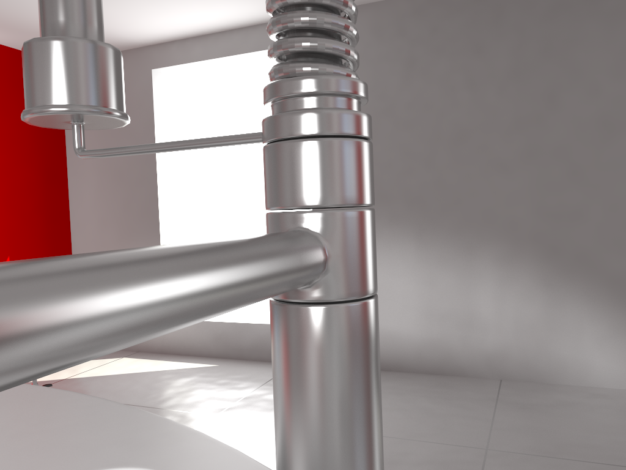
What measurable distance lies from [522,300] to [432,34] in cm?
186

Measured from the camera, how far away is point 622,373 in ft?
10.9

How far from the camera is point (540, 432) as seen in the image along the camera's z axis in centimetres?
273

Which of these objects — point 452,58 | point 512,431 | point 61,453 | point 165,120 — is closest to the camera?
point 61,453

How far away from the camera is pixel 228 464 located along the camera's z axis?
581 mm

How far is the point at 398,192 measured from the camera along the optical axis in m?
3.78

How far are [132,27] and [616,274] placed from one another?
3.76 meters

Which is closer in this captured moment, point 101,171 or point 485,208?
point 485,208

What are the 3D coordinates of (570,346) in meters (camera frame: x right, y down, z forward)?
(1.62, 0.70, 3.42)

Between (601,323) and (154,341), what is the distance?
3425mm

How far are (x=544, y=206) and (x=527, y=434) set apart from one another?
4.69 ft

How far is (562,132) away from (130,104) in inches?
134

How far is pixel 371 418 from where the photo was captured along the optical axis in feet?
0.63

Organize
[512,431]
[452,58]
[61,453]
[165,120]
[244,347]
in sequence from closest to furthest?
[61,453] → [512,431] → [452,58] → [244,347] → [165,120]

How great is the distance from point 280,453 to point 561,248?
3.57 meters

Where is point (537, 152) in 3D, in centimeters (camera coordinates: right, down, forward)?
(142, -52, 343)

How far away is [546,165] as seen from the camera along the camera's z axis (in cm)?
341

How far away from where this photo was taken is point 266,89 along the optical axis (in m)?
0.19

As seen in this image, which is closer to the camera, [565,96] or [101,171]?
[565,96]

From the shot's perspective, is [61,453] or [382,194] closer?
[61,453]

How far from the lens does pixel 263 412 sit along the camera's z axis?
10.4 feet

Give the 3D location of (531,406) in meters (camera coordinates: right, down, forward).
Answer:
(1.24, 0.98, 3.09)

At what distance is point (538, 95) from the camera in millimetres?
3410
